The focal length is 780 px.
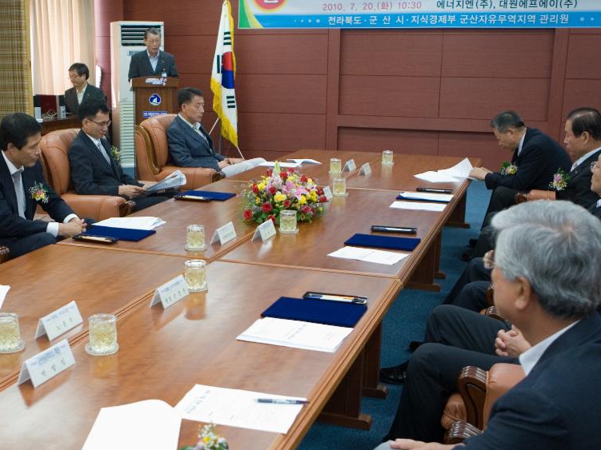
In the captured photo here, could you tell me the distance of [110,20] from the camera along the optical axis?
10.1 metres

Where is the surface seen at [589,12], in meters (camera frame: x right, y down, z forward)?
(3.06, -2.27, 8.82)

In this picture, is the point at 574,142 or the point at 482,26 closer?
the point at 574,142

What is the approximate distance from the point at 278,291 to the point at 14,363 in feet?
3.23

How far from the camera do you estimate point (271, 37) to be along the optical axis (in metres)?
9.75

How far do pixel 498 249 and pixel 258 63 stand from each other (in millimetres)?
8556

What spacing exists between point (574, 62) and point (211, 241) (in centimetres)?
681

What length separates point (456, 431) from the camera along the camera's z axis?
211 cm

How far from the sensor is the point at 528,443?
1401mm

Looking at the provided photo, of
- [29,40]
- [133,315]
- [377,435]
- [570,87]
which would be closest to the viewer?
[133,315]

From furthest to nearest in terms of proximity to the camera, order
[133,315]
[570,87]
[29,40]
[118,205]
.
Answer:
[570,87] → [29,40] → [118,205] → [133,315]

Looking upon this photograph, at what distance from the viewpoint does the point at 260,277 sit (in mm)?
2875

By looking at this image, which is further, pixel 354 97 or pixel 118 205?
pixel 354 97

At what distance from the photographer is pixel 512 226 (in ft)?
5.21

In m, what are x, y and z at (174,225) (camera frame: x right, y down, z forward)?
(-0.61, 0.00, 3.74)

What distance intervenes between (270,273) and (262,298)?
31cm

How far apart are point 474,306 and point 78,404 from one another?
2.22 metres

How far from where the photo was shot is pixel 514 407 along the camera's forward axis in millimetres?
1425

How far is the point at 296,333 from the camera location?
229cm

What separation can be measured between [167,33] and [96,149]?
5372 millimetres

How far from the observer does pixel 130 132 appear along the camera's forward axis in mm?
9547

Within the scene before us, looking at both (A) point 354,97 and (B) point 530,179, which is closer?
(B) point 530,179

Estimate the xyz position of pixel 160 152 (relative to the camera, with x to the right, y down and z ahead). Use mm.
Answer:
(-1094, -570, 6066)
